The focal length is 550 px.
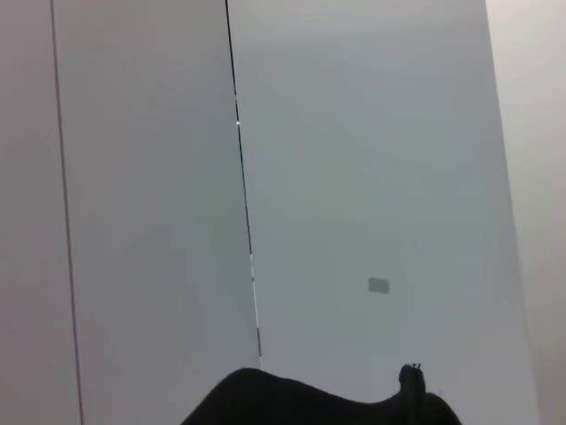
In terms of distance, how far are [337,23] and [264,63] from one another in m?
0.136

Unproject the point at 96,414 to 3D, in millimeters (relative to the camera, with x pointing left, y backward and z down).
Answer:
(178, -529, 194)

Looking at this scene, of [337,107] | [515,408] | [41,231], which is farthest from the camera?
[337,107]

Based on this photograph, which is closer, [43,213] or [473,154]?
[43,213]

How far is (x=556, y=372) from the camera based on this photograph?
1763mm

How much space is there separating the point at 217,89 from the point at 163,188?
25.9 cm

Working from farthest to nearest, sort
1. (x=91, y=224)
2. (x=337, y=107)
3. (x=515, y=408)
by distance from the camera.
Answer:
(x=337, y=107)
(x=515, y=408)
(x=91, y=224)

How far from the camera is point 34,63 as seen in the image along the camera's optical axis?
51.0 cm

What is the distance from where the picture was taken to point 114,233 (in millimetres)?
589

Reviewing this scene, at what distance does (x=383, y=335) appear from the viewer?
2.796ft

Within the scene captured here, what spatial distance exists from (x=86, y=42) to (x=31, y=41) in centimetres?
8.3

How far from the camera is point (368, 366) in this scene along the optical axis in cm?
85.6

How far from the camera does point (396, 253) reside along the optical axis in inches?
33.63

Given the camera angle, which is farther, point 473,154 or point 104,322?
point 473,154

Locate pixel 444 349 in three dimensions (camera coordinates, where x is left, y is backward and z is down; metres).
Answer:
(-0.241, -0.825, 0.205)

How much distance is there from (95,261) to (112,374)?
4.57 inches

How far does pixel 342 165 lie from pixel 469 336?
1.053 ft

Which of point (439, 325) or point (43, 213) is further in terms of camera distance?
point (439, 325)

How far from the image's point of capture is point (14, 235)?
46.2 cm

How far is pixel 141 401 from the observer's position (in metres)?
0.599

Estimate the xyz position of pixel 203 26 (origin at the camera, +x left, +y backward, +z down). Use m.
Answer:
(0.125, -0.864, -0.291)

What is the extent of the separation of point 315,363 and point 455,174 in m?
0.367

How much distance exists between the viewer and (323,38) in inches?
35.68
